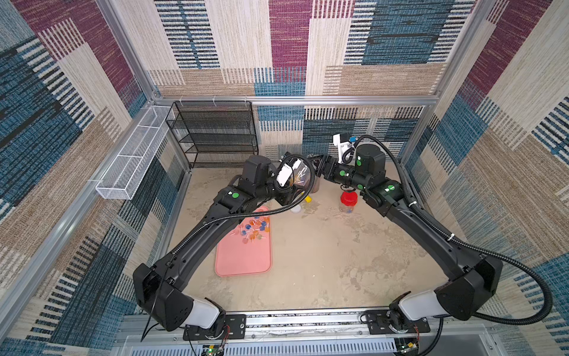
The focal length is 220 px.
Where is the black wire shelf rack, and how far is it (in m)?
(206, 132), 1.106 m
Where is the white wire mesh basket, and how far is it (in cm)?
(120, 180), 71.4 cm
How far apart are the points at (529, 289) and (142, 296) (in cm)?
96.9
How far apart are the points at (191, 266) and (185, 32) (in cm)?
77.0
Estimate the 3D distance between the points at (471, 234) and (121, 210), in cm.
124.9
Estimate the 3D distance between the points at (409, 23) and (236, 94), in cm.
68.1
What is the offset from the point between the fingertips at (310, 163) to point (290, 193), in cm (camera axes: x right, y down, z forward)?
-6.2, 9.3, -7.8
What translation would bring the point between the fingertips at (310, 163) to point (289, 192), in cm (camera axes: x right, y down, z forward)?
-6.5, 9.2, -8.0
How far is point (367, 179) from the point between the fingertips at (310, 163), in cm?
21.7
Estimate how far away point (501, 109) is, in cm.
68.6
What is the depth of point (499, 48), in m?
0.69
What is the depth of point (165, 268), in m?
0.42
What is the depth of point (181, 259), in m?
0.43
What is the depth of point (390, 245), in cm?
93.3
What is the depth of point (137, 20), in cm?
74.3
